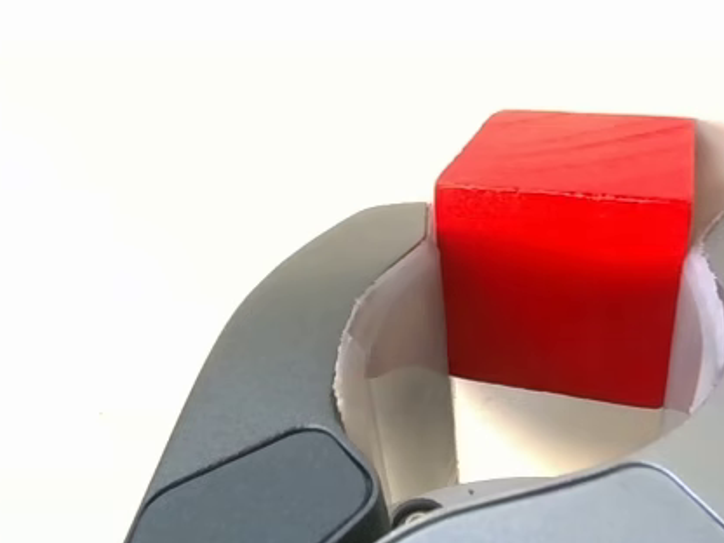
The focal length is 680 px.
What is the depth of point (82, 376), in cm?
23.6
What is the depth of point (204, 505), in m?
0.07
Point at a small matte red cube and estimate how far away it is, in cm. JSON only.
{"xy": [561, 207], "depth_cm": 10.2}
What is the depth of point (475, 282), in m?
0.11
